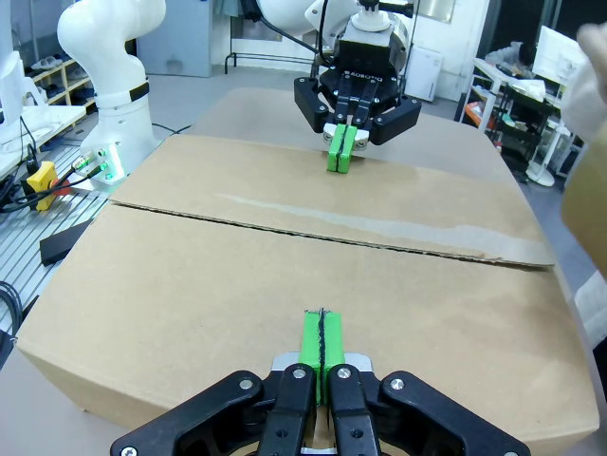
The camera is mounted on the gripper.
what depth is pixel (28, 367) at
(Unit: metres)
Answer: roughly 0.217 m
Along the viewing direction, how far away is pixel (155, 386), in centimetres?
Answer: roughly 13.5 cm
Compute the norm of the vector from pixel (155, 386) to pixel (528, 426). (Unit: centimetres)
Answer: roughly 18.2 cm
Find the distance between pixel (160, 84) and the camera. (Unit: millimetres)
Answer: roughly 3137 mm
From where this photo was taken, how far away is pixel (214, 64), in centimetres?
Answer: roughly 351.5 cm
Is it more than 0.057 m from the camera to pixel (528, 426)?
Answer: yes
